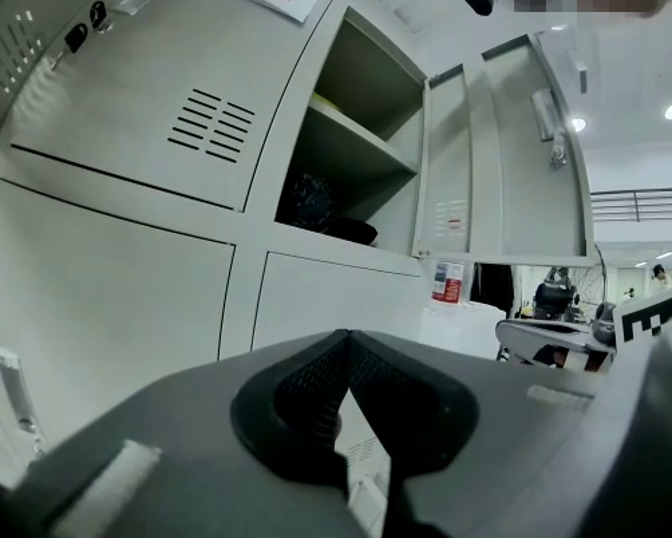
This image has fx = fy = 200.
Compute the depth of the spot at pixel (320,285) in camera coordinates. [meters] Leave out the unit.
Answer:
0.223
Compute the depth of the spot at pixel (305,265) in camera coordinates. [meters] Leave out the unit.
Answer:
0.210
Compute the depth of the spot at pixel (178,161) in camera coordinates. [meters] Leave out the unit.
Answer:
0.129
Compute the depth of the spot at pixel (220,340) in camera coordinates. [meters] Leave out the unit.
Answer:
0.172
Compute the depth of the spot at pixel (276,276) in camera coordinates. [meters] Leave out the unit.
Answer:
0.194
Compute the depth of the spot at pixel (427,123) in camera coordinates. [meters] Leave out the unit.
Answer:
0.314
